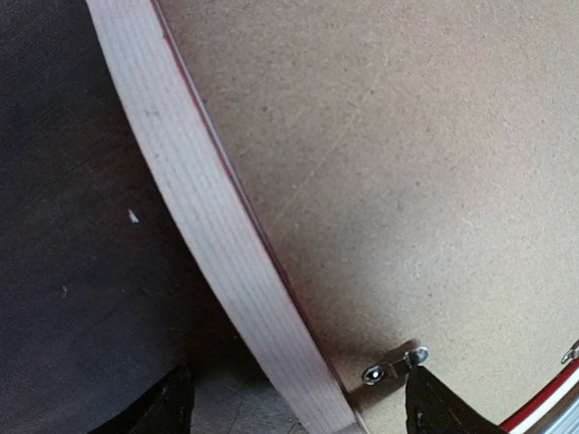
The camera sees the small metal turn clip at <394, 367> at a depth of 0.100 metres.
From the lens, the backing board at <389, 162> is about 0.090 metres away.
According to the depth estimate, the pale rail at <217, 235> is 0.074 metres from the camera.
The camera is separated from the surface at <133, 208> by 0.083 metres.
